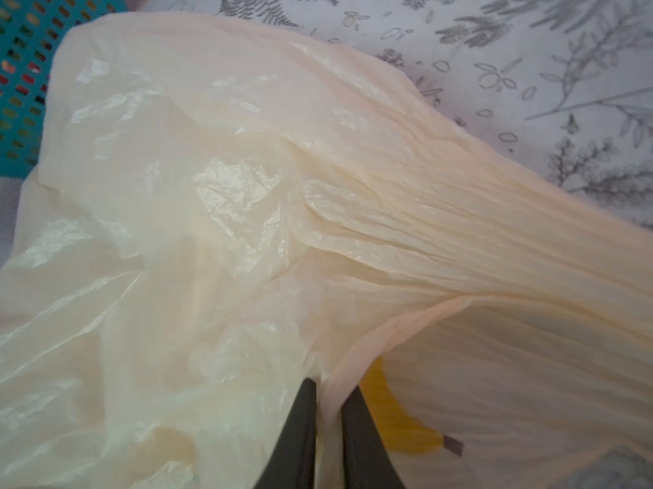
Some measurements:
Operator: what is distance of the spot at pixel (x=525, y=251) to the camera
Robot: 9.8 cm
Operator: Say the depth of the spot at pixel (x=556, y=422).
Robot: 9.1 cm
Operator: distance the spot at pixel (x=647, y=452) and the spot at pixel (x=133, y=219)
Robot: 21.8 cm
